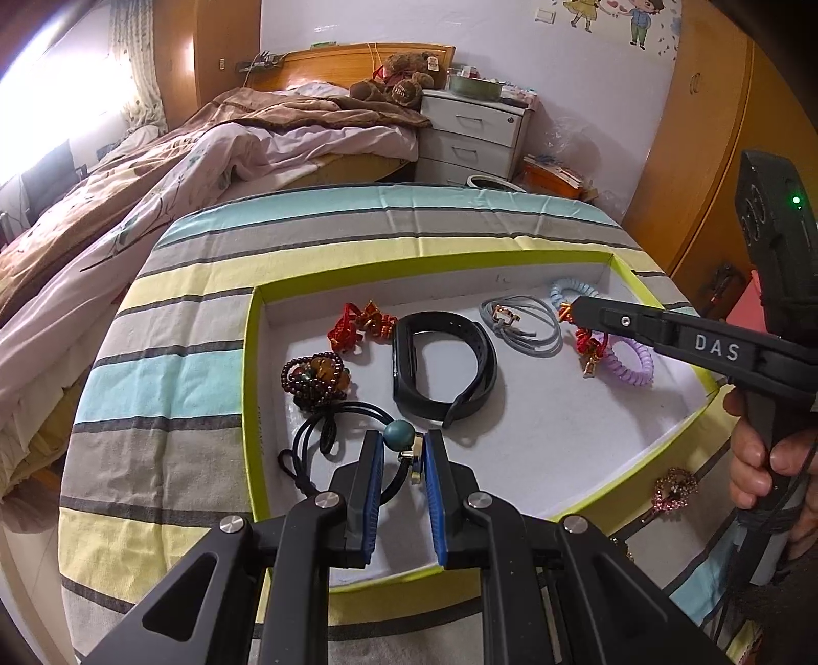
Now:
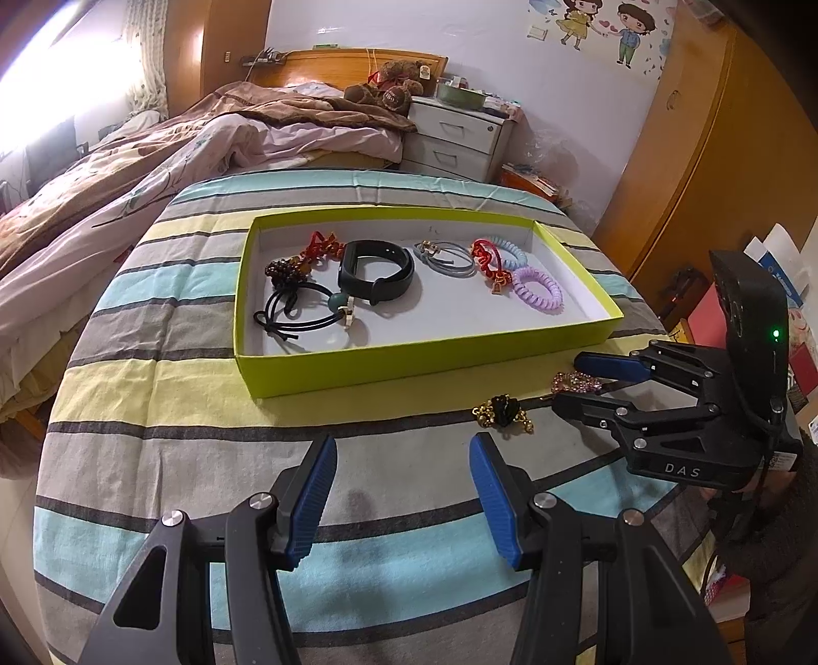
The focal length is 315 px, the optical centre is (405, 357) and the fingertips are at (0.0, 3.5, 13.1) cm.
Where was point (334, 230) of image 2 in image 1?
[373, 297]
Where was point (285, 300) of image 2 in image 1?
[319, 428]
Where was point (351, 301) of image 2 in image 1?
[418, 435]
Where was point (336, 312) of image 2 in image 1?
[398, 456]
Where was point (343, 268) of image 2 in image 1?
[399, 374]
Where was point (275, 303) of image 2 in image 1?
[307, 436]
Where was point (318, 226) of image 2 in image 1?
[351, 291]
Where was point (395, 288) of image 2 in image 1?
[477, 403]
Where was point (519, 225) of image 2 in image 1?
[594, 262]
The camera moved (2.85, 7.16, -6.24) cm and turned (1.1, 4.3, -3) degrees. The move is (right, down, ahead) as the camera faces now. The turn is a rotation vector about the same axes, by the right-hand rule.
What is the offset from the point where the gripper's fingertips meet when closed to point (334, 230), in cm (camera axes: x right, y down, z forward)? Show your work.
Same point in image 1: (373, 297)
Lens distortion: too large to triangulate
Depth by eye ≈ 24.5 cm
Right of the camera ≈ -6.0 cm
Down from the camera ≈ -10.7 cm
Offset = (right, down, depth) - fingertips = (-6.0, -10.7, 24.5) - (0.0, 3.5, 13.1) = (-6.0, -14.2, 11.4) cm
If I closed now, would that point be between the fingertips? no
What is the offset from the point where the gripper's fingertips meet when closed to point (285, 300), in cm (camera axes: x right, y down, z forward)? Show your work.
Same point in image 1: (319, 428)
Lens distortion: small
With the camera's turn undone = (319, 428) rotated by (-1.1, -4.3, 3) degrees = (289, 431)
Parallax in y = 431 - 300 = 131 px
Pixels from centre = 431 - 357 = 74 px
Depth = (focal length * move down - pixels from centre * move ahead) / parallax = (315 * 7.16 - 74 * (-6.24)) / 131 = (2255.4 - (-461.76)) / 131 = 2717.16 / 131 = 20.7 cm
Right of the camera ≈ -8.5 cm
Down from the camera ≈ -4.1 cm
Offset = (right, down, depth) - fingertips = (-8.5, -4.1, 20.7) - (0.0, 3.5, 13.1) = (-8.5, -7.6, 7.6) cm
If I closed now, would that point be between the fingertips? no
